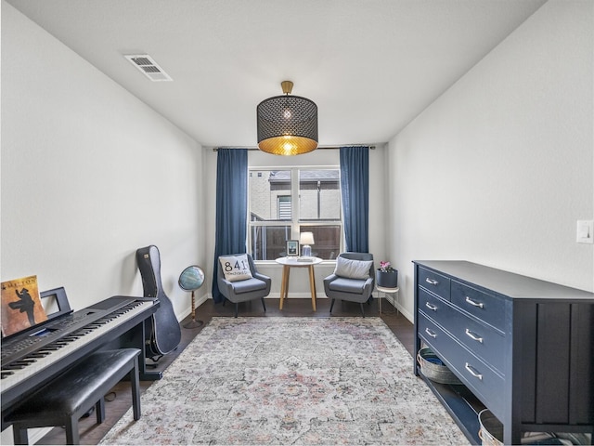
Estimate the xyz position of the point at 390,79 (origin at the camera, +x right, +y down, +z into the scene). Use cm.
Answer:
(81, -125, 228)

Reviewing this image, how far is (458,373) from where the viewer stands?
167 cm

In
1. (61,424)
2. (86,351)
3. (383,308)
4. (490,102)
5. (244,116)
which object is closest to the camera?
(61,424)

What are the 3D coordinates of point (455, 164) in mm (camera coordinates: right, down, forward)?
(1440, -528, 2385)

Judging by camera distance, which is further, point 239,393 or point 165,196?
point 165,196

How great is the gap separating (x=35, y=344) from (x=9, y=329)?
183 mm

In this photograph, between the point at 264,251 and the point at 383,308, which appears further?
the point at 264,251

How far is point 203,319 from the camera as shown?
357 centimetres

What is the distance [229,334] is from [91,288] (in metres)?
1.52

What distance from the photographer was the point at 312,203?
4.63 metres

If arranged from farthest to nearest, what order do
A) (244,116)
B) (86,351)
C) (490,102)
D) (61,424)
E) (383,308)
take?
(383,308)
(244,116)
(490,102)
(86,351)
(61,424)

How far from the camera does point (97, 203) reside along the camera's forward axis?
213 cm

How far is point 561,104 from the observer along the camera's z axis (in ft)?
4.63

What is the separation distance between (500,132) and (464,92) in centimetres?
61

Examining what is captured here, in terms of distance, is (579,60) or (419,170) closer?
(579,60)

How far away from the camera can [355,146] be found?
437cm

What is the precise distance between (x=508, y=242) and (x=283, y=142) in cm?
183

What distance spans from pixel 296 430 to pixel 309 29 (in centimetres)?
254

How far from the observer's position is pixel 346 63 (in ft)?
6.66

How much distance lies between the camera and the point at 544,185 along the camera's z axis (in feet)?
4.98

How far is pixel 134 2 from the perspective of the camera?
146 cm

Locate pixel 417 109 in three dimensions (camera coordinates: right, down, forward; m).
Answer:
(1.34, -1.27, 2.92)

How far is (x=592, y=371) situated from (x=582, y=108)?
1.26 meters
